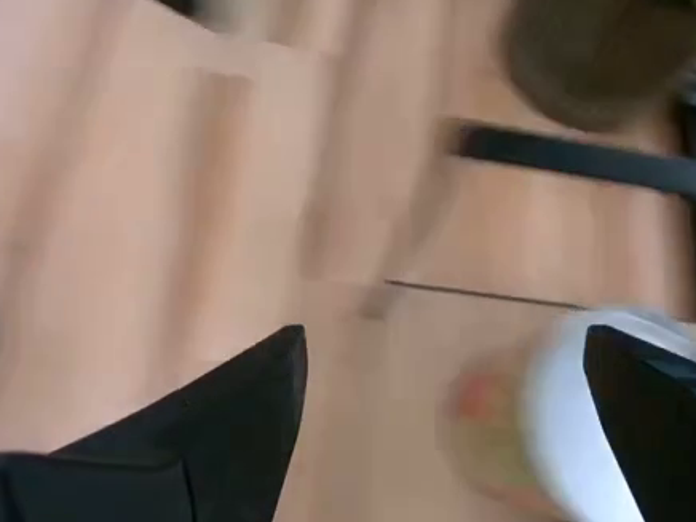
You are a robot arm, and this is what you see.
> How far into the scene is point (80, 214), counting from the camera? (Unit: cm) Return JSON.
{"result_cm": 29.9}
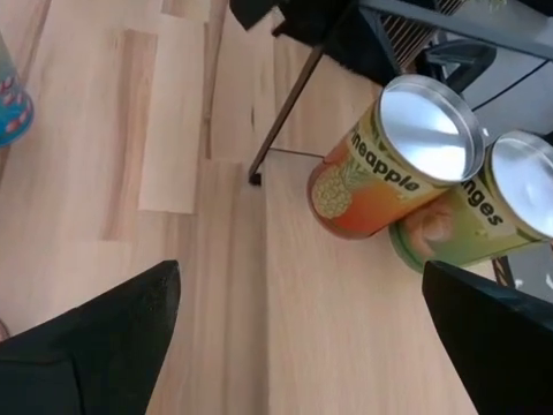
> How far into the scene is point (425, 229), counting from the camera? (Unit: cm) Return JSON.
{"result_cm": 26.3}
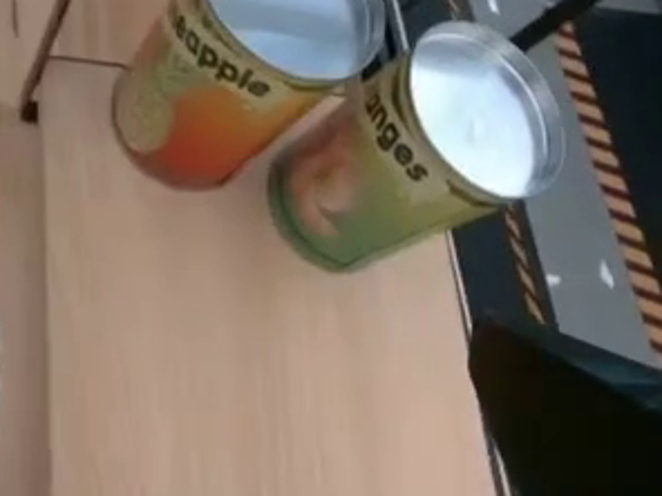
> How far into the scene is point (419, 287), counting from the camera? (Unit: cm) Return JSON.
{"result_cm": 35.8}
